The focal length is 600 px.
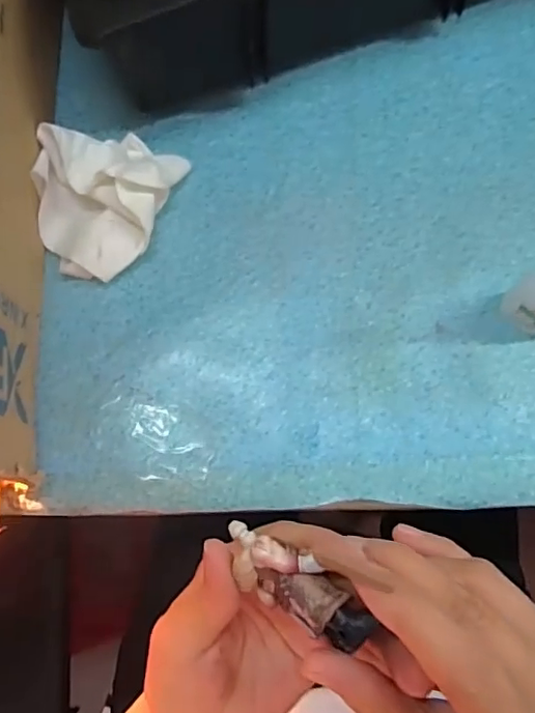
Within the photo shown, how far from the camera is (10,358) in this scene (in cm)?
33.4

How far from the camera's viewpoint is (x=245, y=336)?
1.271 feet

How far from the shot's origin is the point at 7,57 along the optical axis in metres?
0.34

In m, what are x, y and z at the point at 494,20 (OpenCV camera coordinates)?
(0.144, -0.215, 0.437)

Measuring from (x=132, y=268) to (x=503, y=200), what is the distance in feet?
0.79

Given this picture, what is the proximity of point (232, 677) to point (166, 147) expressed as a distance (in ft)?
1.11

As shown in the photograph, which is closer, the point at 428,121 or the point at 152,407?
the point at 152,407

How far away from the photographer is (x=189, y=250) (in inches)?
15.97

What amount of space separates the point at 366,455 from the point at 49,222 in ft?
0.85

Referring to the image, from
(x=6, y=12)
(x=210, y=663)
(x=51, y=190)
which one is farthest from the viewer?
(x=51, y=190)

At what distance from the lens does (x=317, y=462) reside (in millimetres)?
372

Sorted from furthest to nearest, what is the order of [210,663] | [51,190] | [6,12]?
1. [51,190]
2. [6,12]
3. [210,663]

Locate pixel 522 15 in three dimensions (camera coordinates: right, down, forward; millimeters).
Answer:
(161, -217, 436)

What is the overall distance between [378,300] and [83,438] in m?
0.21

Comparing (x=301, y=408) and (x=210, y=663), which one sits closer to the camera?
(x=210, y=663)

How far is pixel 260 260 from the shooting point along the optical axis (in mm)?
401

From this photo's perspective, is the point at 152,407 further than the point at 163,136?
No

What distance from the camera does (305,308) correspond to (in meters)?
0.39

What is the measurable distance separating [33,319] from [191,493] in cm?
15.2

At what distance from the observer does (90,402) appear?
37.7 centimetres

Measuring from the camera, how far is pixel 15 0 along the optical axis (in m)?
0.36

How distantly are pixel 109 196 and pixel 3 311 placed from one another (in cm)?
11.1

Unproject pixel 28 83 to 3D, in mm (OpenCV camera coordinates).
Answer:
(-149, -168, 378)
